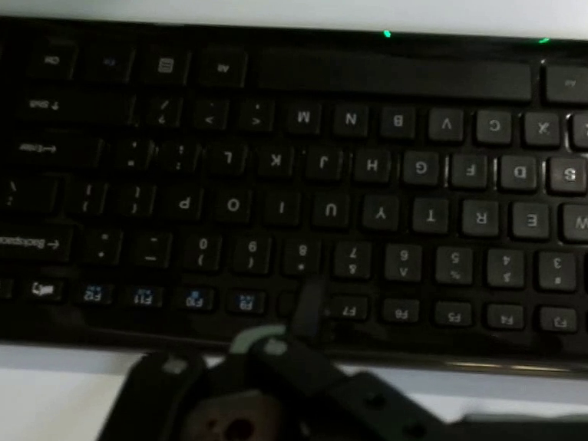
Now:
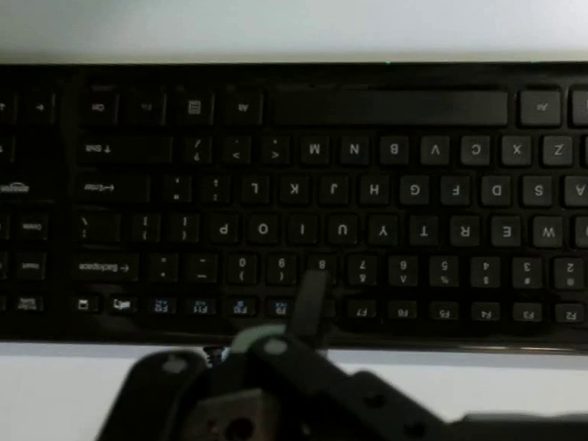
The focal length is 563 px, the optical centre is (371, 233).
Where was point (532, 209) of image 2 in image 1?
[561, 196]
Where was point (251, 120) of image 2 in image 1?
[231, 82]
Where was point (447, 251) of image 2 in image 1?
[459, 242]
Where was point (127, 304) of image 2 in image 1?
[50, 289]
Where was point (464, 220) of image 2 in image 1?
[479, 205]
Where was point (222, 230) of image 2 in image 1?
[183, 204]
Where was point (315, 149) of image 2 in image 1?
[304, 117]
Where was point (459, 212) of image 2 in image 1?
[473, 195]
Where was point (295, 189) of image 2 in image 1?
[276, 160]
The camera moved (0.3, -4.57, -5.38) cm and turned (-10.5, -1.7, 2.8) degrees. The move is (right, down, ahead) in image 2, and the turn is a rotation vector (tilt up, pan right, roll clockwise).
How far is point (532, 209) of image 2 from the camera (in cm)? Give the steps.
Same point in image 1: (561, 196)
Lens distortion: small
Corrected for the turn = (561, 196) rotated by (10.5, 1.7, -2.8) degrees = (581, 79)
Disparity in y = 79 − 209 = -130 px
Pixels from centre = 79 − 233 = -154 px
Depth = (focal length × move down − pixels from centre × move ahead) ÷ disparity = (563 × (-4.57) − (-154) × (-5.38)) ÷ (-130) = (-2572.91 − 828.52) ÷ (-130) = -3401.43 ÷ (-130) = 26.2 cm
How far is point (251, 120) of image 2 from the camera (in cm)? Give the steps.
Same point in image 1: (231, 82)
Lens distortion: small
Corrected for the turn = (231, 82) rotated by (10.5, 1.7, -2.8) degrees = (229, -27)
Disparity in y = -27 − 120 = -147 px
Pixels from centre = -27 − 233 = -260 px
Depth = (focal length × move down − pixels from centre × move ahead) ÷ disparity = (563 × (-4.57) − (-260) × (-5.38)) ÷ (-147) = (-2572.91 − 1398.8) ÷ (-147) = -3971.71 ÷ (-147) = 27.0 cm
